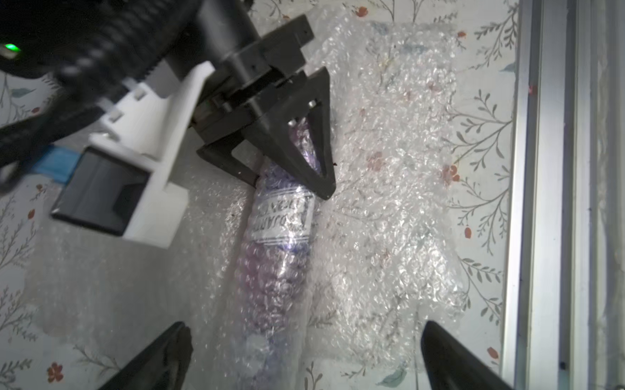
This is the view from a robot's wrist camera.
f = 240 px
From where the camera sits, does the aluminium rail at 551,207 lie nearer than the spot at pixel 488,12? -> Yes.
